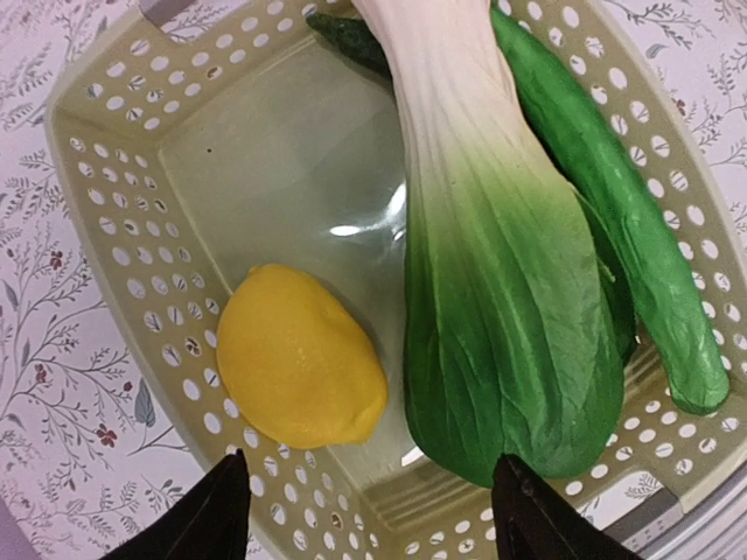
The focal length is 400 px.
(1) If the image were rotated 180 degrees, which side of the long dark green toy cucumber would the yellow lemon-like toy fruit at (300, 371) be on, left or right?
Solution: right
(2) Which piece, right or left, would the yellow lemon-like toy fruit at (300, 371) land in if the picture were sliced top to bottom at a point between the yellow lemon-like toy fruit at (300, 371) and the long dark green toy cucumber?
Solution: left
